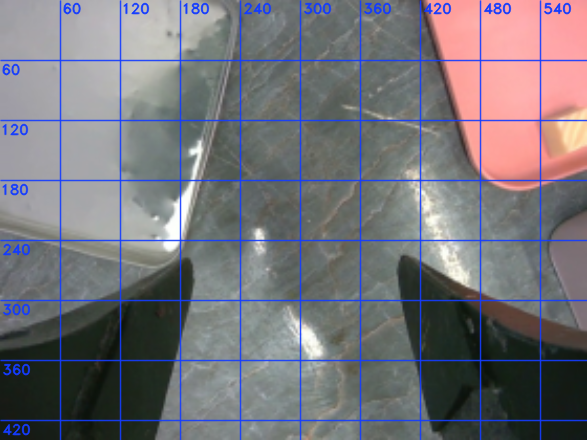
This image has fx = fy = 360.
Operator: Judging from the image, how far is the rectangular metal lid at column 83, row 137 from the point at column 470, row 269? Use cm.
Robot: ~27.9 cm
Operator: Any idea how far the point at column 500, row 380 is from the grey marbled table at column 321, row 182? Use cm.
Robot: ~18.1 cm
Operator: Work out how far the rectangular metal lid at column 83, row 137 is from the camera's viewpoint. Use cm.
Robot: ~23.6 cm
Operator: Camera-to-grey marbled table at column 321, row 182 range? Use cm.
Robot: ~24.3 cm
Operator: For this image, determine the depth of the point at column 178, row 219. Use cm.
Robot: ~24.4 cm
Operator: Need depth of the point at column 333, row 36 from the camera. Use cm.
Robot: ~23.2 cm
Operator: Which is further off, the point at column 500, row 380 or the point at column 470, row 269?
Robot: the point at column 470, row 269
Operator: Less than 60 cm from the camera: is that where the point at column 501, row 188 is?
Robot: yes
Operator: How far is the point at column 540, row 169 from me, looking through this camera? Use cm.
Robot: ~24.0 cm
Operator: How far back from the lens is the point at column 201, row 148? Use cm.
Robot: ~23.8 cm
